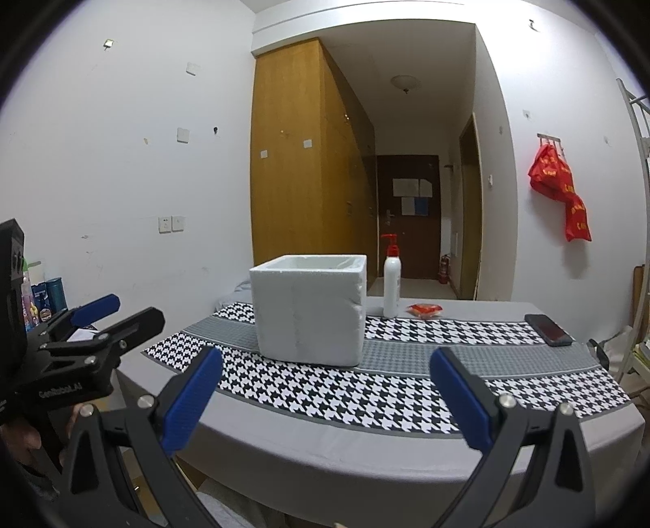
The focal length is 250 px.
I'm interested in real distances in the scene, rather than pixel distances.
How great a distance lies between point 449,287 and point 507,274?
2.187m

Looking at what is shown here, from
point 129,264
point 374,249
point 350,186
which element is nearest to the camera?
point 129,264

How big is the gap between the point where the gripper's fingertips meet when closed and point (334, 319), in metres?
0.248

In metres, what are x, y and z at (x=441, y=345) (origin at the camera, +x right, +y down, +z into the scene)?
(0.232, 0.138, 0.448)

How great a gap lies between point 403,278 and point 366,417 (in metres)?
3.911

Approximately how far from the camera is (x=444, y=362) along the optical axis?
0.308 ft

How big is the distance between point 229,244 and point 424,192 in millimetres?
3212

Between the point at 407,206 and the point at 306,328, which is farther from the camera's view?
the point at 407,206

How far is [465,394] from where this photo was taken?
74 millimetres

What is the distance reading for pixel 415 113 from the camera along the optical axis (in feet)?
9.490

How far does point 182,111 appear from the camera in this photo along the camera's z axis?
3.420 ft

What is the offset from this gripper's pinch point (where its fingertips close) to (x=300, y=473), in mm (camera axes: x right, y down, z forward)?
(-29, 180, 79)

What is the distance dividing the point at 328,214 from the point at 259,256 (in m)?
0.628

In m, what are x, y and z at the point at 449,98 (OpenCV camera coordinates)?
(1.513, -2.180, 2.178)

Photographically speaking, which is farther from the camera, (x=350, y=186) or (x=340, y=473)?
(x=350, y=186)

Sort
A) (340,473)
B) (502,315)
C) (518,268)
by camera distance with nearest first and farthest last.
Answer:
(340,473), (502,315), (518,268)

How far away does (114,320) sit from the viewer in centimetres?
83.3

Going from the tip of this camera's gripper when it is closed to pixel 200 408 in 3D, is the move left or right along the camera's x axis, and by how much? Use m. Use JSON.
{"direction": "left", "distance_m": 0.051}

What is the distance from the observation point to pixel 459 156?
2528 mm

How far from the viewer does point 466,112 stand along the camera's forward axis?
1874 millimetres

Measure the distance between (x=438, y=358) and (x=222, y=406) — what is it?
0.306 meters

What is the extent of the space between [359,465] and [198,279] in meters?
1.434

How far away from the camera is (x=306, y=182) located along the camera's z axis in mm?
1636

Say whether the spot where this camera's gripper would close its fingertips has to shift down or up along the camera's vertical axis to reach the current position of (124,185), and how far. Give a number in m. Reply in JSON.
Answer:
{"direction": "up", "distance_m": 0.466}

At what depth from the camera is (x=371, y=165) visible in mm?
3429

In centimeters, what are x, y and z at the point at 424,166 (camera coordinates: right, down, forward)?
(159.2, -177.9, 352.0)

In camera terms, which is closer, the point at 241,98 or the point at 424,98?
the point at 241,98
